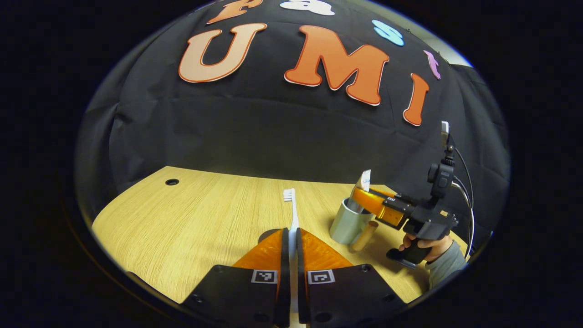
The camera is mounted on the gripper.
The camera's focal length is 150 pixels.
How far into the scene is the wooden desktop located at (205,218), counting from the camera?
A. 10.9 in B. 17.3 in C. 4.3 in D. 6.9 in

A.

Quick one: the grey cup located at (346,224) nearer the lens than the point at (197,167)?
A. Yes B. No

A.

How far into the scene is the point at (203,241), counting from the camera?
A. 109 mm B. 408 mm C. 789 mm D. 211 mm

D.

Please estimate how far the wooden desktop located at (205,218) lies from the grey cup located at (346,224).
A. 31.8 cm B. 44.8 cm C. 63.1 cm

A.

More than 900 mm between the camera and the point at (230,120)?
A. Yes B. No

B.

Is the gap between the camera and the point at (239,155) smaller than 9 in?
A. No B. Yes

A.

